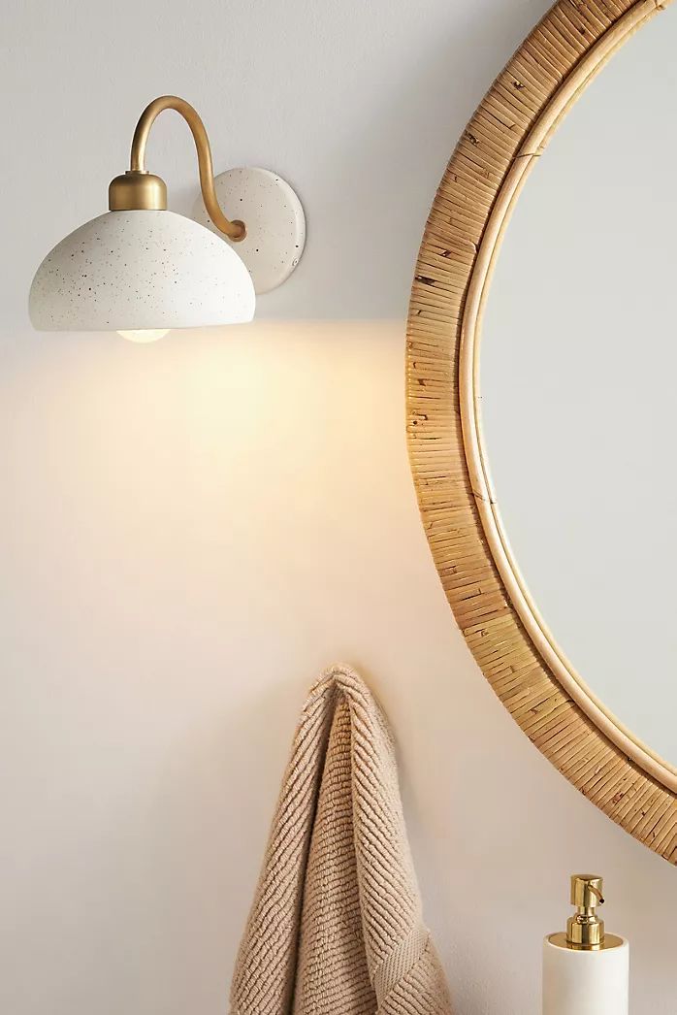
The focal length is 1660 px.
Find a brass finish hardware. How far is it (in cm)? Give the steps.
Pixel: (155, 186)
Opposite edges: (136, 125), (235, 242)
Span in the image = √((235 - 136)² + (242 - 125)²) = 153 px
Real span ≈ 13.1 cm
Depth = focal length · real span / span in the image = 1660 · 13.1 / 153 = 142.1 cm
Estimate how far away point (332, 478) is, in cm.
163.9
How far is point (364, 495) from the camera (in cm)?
162.9
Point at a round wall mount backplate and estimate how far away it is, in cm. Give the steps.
Pixel: (261, 222)
Opposite edges: (236, 170), (286, 278)
Span in the image = √((286 - 236)² + (278 - 170)²) = 119 px
Real span ≈ 11.7 cm
Depth = focal length · real span / span in the image = 1660 · 11.7 / 119 = 163.2 cm
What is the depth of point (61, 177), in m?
1.72
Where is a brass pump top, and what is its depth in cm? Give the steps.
Pixel: (586, 911)
Opposite edges: (585, 947), (587, 874)
Span in the image = √((587 - 585)² + (947 - 874)²) = 73 px
Real span ≈ 6.2 cm
Depth = focal length · real span / span in the image = 1660 · 6.2 / 73 = 141.0 cm
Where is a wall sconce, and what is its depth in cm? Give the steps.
Pixel: (171, 249)
Opposite edges: (28, 307), (297, 197)
Span in the image = √((297 - 28)² + (307 - 197)²) = 291 px
Real span ≈ 24.1 cm
Depth = focal length · real span / span in the image = 1660 · 24.1 / 291 = 137.5 cm
